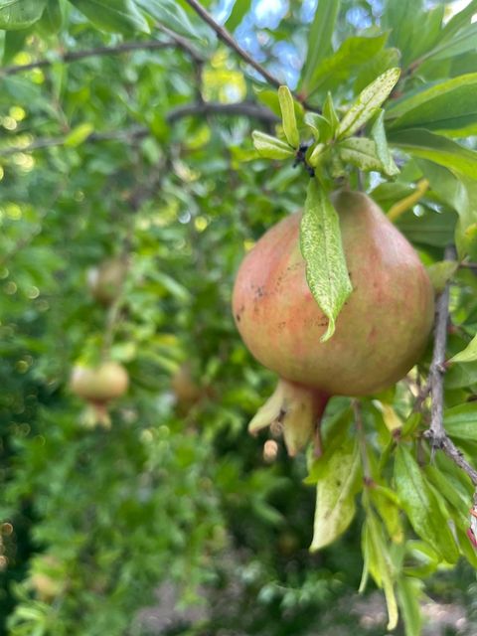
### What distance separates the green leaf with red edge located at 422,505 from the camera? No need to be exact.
about 34 cm

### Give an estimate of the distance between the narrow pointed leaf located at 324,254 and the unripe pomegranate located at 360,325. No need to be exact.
about 4 cm

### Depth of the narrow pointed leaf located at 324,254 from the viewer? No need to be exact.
about 32 cm

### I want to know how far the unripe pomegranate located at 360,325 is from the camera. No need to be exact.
about 35 cm

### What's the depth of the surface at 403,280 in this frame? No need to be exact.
about 35 cm

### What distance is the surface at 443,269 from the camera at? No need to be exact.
about 38 cm

